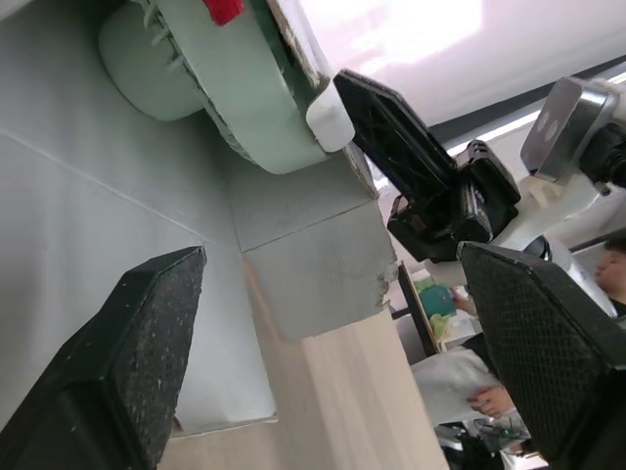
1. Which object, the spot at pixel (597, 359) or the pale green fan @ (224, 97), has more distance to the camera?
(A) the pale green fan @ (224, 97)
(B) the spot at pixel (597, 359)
(A) the pale green fan @ (224, 97)
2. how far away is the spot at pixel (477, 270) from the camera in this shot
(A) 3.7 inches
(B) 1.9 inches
(A) 3.7 inches
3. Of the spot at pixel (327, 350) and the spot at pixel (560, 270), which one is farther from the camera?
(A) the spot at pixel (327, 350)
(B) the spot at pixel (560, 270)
(A) the spot at pixel (327, 350)
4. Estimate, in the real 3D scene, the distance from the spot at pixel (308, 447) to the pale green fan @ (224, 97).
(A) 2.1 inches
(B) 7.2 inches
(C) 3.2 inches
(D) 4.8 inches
(B) 7.2 inches
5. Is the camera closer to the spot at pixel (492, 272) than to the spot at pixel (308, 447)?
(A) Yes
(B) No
(A) Yes
